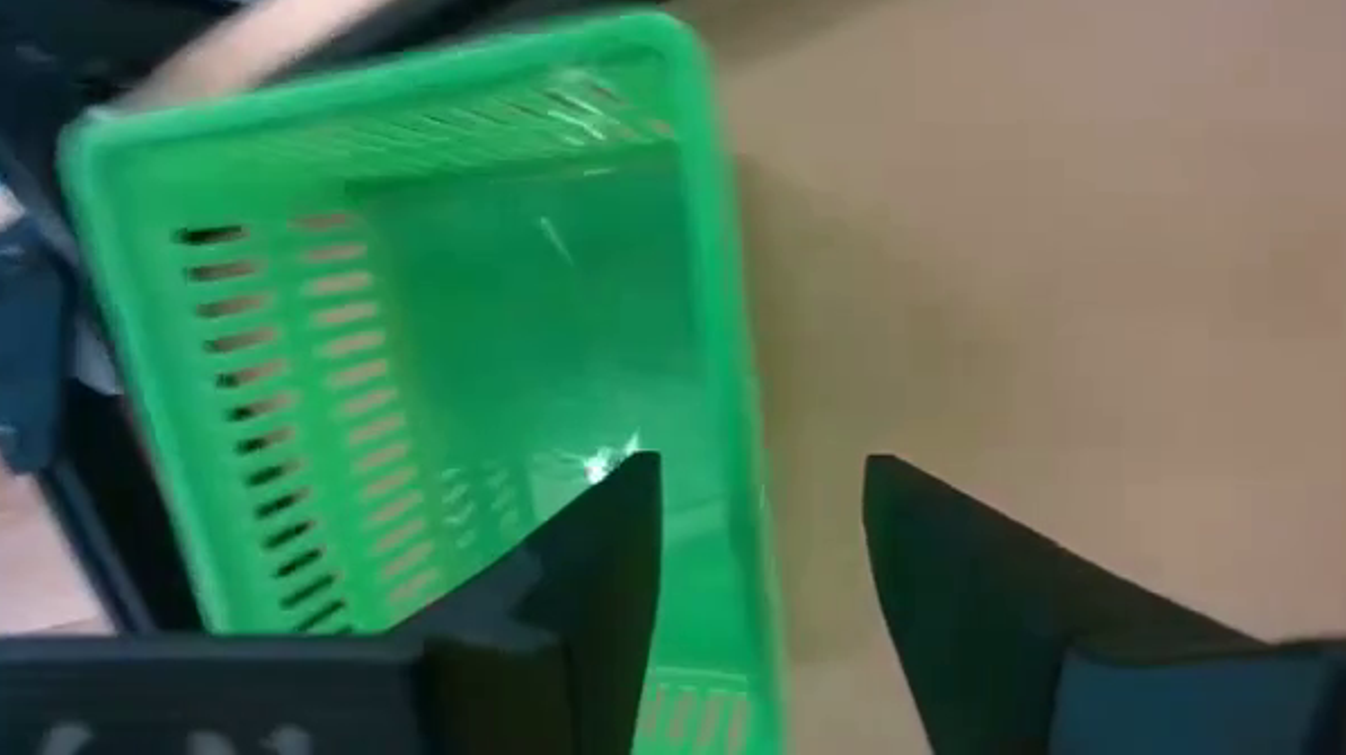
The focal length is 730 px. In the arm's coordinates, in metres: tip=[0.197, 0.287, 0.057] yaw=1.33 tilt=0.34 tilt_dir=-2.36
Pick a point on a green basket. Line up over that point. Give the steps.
Green basket: pixel (400, 330)
Spot straight below the gripper: (824, 393)
Gap right in the picture ≈ -0.110 m
Gap up in the picture ≈ 0.012 m
Picture right, in the arm's axes = (cos(yaw), sin(yaw)) = (cos(1.33), sin(1.33)) = (0.238, 0.971)
Picture up, in the arm's axes = (-sin(yaw), cos(yaw)) = (-0.971, 0.238)
Move = gap right × picture right + gap up × picture up = -0.110 × (0.238, 0.971) + 0.012 × (-0.971, 0.238) = (-0.038, -0.104) m
Goal = tip + move = (0.197, 0.287) + (-0.038, -0.104) = (0.159, 0.183) m
Length of the move = √((-0.038)² + (-0.104)²) = 0.111 m
Lined up before moving (within 0.02 m)? 0.111 ≥ 0.02, so no
